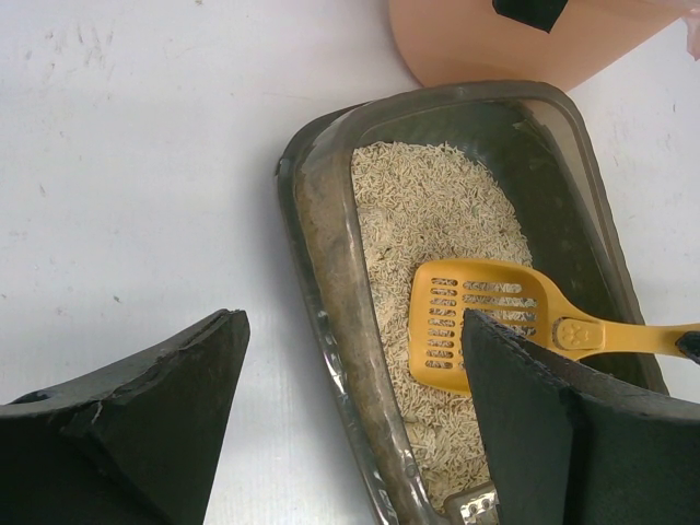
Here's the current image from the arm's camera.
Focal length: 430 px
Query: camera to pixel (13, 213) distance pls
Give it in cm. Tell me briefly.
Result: The z-distance from the camera to pixel (13, 213) is 28.5 centimetres.
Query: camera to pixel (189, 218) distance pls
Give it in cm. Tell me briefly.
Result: The z-distance from the camera to pixel (189, 218) is 32.2 centimetres.
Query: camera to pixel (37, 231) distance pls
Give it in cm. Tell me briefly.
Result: The z-distance from the camera to pixel (37, 231) is 28.7 centimetres.
